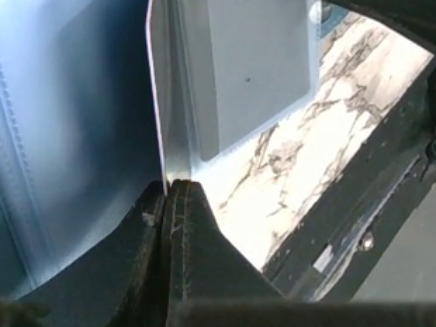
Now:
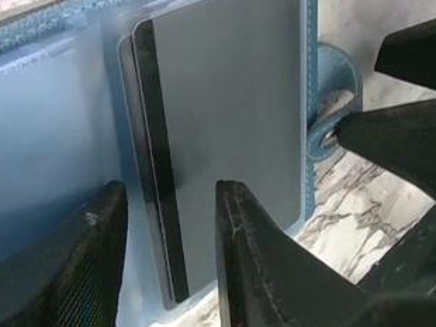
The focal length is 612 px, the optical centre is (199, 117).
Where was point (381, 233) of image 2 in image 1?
[368, 113]
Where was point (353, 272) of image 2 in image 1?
[345, 152]
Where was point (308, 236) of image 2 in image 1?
[305, 123]
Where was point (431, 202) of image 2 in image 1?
[408, 76]
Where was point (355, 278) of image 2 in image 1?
[347, 157]
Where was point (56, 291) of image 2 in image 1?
on the gripper
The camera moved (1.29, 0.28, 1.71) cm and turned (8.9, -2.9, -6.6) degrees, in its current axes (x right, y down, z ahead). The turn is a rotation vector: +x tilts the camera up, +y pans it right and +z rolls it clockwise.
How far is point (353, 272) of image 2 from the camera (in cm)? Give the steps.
In image 1: (345, 152)
Lens distortion: small
Without the rotation = (345, 152) rotated by (-8.9, 2.9, 6.6) degrees = (371, 269)
Disparity in x = 371 - 353 = 18 px
Pixels from centre = 371 - 199 = 172 px
Depth = (focal length * move right - pixels from centre * move ahead) / disparity = (612 * 1.29 - 172 * 1.71) / 18 = (789.48 - 294.12) / 18 = 495.36 / 18 = 27.5 cm
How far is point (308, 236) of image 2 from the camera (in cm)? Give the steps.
In image 1: (305, 123)
Lens distortion: small
Without the rotation = (305, 123) rotated by (-8.9, 2.9, 6.6) degrees = (332, 234)
Disparity in x = 332 - 308 = 24 px
Pixels from centre = 332 - 199 = 133 px
Depth = (focal length * move right - pixels from centre * move ahead) / disparity = (612 * 1.29 - 133 * 1.71) / 24 = (789.48 - 227.43) / 24 = 562.05 / 24 = 23.4 cm
